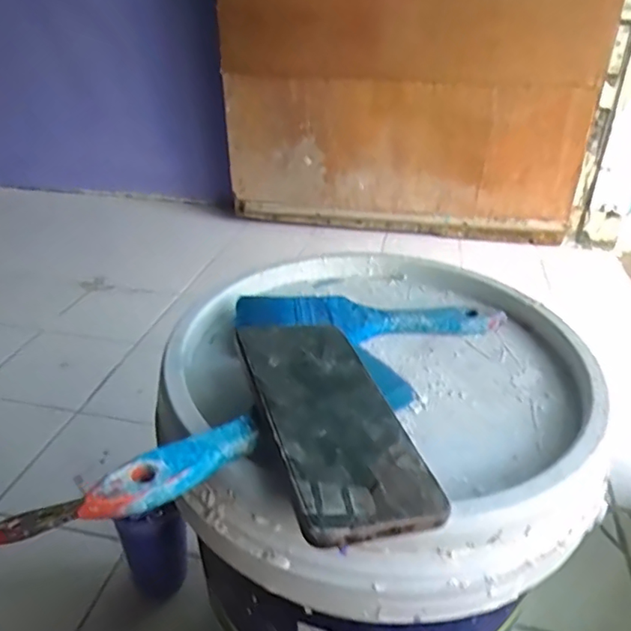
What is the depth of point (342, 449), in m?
0.30
